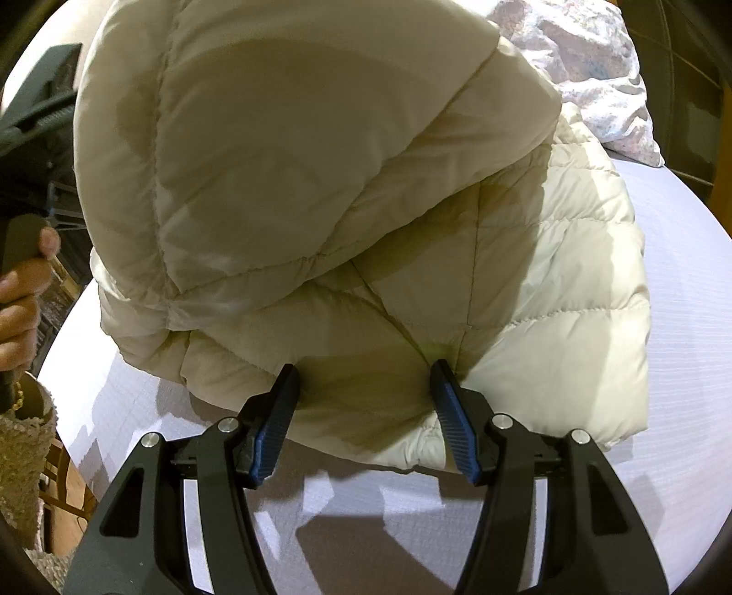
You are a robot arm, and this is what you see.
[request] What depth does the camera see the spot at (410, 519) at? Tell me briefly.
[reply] 0.100 meters from the camera.
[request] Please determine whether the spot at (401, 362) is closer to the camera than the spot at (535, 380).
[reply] Nope.
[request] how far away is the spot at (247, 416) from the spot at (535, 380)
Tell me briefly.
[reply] That's roughly 0.108 meters.
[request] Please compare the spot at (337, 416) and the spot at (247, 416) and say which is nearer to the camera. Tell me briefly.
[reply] The spot at (247, 416) is closer.
